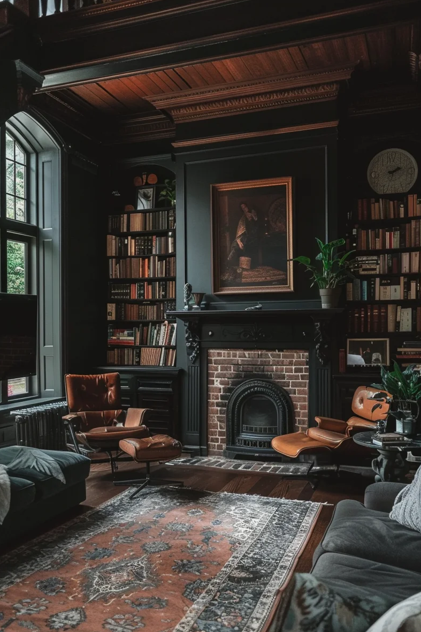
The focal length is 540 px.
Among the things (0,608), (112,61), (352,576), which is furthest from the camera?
(112,61)

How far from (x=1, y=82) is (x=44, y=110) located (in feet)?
7.52

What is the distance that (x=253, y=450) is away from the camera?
19.2 feet

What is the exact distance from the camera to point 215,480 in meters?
4.99

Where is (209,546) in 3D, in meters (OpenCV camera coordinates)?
(0.00, 1.47, 3.40)

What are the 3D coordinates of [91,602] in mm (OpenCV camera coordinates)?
(-597, 1432, 2666)

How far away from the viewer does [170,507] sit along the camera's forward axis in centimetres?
418

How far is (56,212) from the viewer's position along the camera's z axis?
6248 millimetres

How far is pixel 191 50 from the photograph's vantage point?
12.5ft

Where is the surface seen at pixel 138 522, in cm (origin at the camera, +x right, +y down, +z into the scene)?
(-52, 148, 383)

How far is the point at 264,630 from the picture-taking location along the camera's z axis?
2422mm

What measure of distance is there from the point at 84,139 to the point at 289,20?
3.87 m

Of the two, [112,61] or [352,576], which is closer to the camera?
[352,576]

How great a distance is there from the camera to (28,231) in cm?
613

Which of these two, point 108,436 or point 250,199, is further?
point 250,199

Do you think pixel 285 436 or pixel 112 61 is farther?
pixel 285 436

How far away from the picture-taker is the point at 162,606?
2631 millimetres

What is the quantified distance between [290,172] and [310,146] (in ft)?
1.07

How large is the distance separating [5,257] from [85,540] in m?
3.36

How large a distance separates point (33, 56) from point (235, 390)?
12.2 feet

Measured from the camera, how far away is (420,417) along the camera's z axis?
17.2 feet

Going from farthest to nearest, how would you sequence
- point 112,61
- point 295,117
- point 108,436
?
point 295,117 → point 108,436 → point 112,61

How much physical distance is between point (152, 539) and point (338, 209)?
382 centimetres
